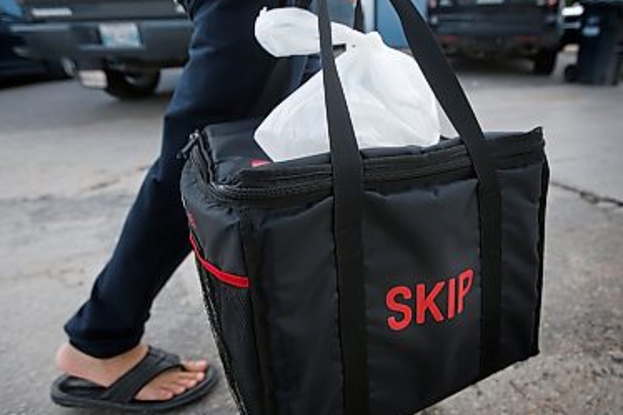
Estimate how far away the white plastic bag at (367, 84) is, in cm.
79.3
